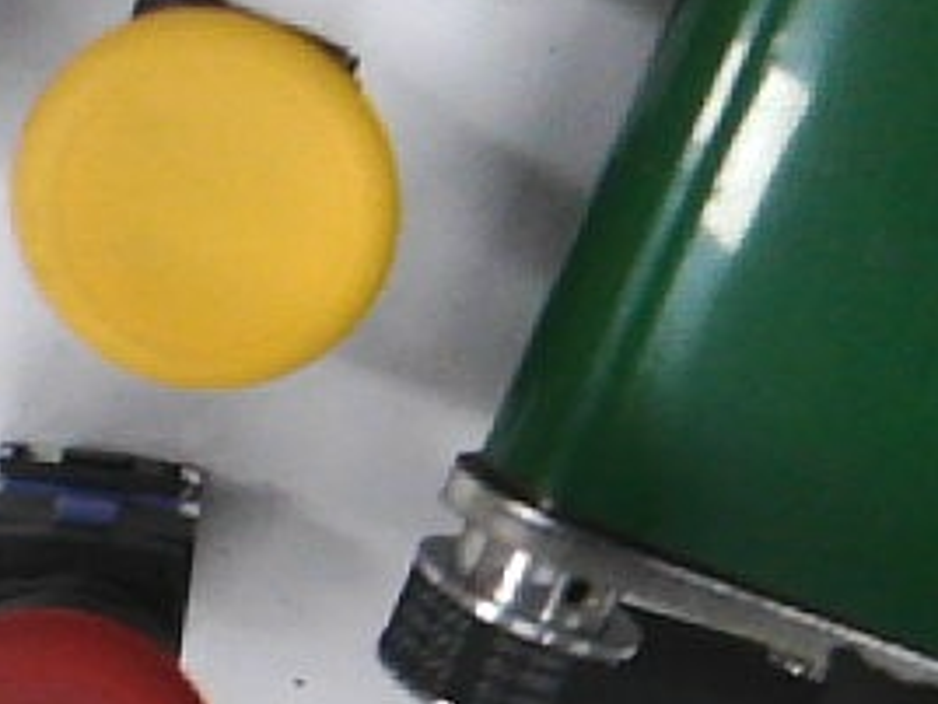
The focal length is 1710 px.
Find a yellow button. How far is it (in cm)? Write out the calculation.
Location: (208, 173)
Edges: (123, 30), (292, 369)
Size in the image = √((292 − 123)² + (369 − 30)²) = 379 px
Real size ≈ 3.7 cm
Depth = focal length × real size ÷ size in the image = 1710 × 3.7 ÷ 379 = 16.7 cm
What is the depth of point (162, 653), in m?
0.185
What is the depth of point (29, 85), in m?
0.237
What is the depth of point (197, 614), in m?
0.258
